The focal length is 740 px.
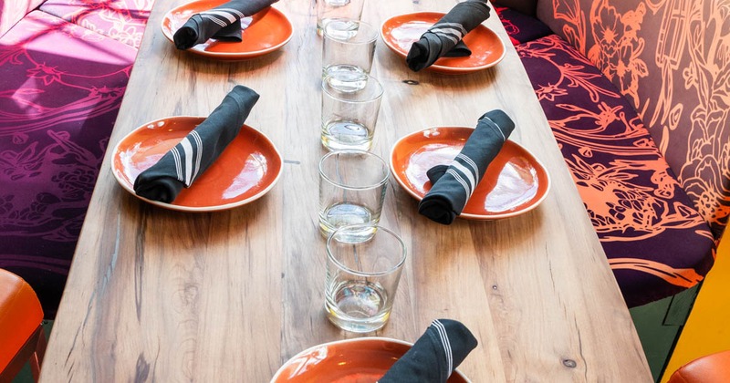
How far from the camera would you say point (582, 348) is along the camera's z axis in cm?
90

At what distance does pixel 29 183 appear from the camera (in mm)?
1562

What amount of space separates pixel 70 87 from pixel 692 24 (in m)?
1.52

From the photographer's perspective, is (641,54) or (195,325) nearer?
(195,325)

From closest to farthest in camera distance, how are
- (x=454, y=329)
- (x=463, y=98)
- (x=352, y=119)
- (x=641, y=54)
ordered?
(x=454, y=329) → (x=352, y=119) → (x=463, y=98) → (x=641, y=54)

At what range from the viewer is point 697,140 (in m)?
1.70

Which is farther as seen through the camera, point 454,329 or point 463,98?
point 463,98

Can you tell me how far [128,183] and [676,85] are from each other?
52.1 inches

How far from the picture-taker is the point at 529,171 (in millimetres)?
1215

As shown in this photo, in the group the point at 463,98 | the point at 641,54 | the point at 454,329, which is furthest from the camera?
the point at 641,54

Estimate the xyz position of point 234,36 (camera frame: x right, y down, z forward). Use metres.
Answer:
(-0.26, -0.31, 1.48)

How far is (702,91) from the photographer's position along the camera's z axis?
1691 mm

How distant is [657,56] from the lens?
187cm

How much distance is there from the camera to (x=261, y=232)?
1038 mm

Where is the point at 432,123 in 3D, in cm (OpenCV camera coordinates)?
(12, -12, 133)

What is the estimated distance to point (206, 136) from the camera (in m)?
1.11

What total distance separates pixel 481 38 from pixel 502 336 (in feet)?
2.99

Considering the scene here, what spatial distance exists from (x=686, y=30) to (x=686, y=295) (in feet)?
2.11

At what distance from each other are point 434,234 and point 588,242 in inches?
9.0

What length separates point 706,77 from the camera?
1.67 metres

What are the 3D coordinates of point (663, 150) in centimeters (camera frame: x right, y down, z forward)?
(74, -10, 185)

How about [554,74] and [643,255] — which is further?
[554,74]

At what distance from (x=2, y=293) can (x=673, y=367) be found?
152 cm
